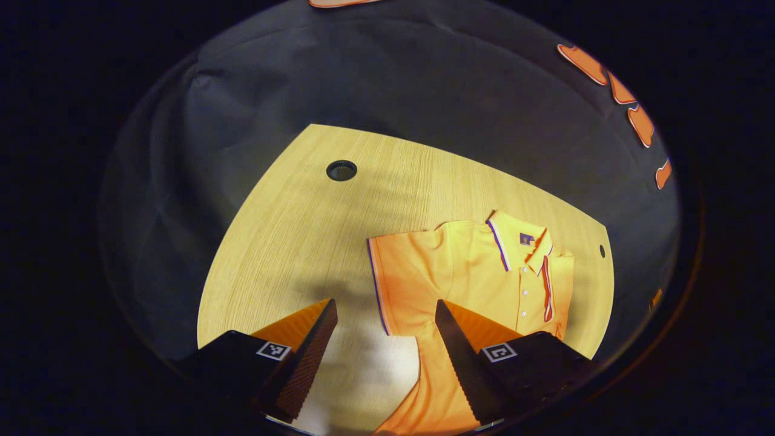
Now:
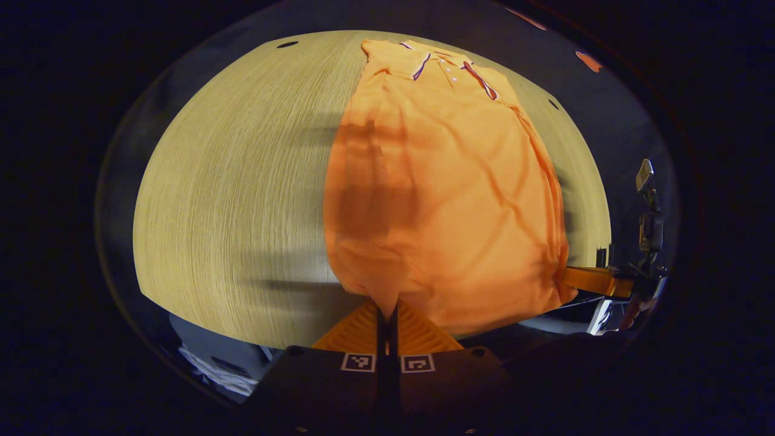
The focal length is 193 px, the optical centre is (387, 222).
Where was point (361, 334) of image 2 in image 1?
on the gripper
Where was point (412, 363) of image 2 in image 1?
on the gripper
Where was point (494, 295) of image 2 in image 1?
out of view
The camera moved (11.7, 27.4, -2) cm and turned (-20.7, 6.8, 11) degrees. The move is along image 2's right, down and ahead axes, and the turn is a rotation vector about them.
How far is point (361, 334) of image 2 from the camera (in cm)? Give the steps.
Same point in image 1: it moves with the camera, so can't triangulate
Depth ≈ 9.4 cm
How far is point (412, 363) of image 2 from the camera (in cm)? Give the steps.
Same point in image 1: it moves with the camera, so can't triangulate
Depth ≈ 6.1 cm
